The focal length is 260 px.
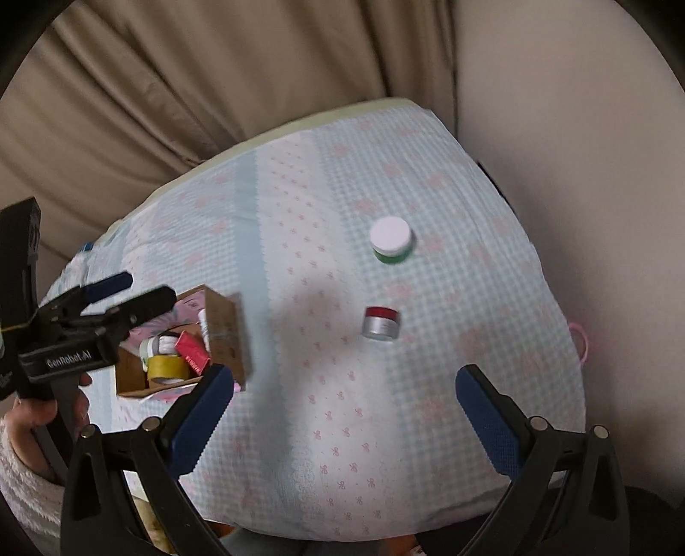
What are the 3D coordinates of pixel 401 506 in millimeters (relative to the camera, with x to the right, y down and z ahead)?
(89, 326, 291)

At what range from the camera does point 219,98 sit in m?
0.61

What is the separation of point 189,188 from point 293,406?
72.7cm

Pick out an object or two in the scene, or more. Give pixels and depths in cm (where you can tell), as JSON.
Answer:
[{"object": "white lid", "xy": [390, 240], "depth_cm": 41.6}, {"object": "red lid", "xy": [382, 312], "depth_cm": 38.7}, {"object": "open cardboard box", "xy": [225, 329], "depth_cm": 43.6}, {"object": "red carton", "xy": [192, 350], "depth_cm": 43.6}, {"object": "yellow tape roll", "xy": [167, 368], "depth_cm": 39.4}, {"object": "fuzzy white sleeve", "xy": [25, 474]}]

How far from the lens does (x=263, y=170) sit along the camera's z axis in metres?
0.63

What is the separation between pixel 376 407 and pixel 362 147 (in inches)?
22.32

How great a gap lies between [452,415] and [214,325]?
40.4 centimetres

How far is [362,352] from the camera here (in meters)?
0.41

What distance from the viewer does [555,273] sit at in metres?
0.49

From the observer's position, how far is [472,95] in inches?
22.46

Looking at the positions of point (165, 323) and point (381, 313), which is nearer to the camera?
point (381, 313)

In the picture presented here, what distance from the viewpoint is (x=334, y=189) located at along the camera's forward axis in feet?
1.79

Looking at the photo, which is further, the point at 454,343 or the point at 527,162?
the point at 527,162

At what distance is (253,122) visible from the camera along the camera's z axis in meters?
0.72

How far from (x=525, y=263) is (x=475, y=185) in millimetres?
197

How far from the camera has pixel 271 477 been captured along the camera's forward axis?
1.152 feet

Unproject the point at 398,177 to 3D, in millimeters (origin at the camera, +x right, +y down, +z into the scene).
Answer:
(119, -241, 519)

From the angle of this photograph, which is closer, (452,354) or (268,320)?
(452,354)
